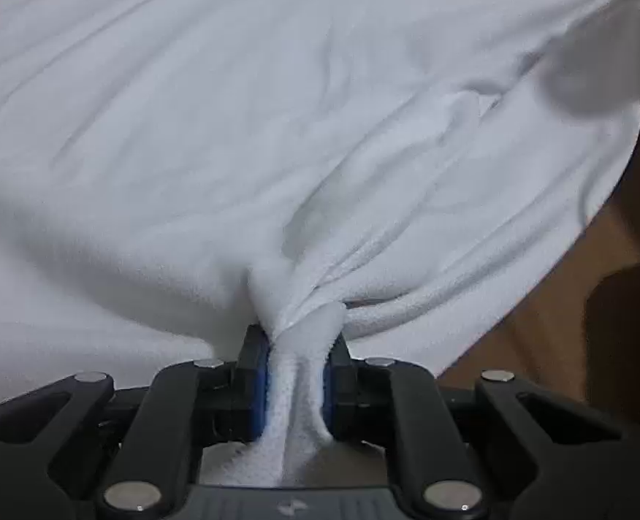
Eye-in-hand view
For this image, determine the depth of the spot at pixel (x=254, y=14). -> 34.6 centimetres.
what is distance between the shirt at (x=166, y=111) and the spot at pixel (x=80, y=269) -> 11.4 centimetres.
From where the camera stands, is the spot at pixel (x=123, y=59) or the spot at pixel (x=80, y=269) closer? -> The spot at pixel (x=80, y=269).
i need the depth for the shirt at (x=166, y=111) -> 29.8 centimetres.
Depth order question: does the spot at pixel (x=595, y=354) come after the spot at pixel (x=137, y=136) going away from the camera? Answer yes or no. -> No.
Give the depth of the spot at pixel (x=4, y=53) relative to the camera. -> 33.0 centimetres.
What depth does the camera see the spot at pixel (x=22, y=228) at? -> 24.8 centimetres.
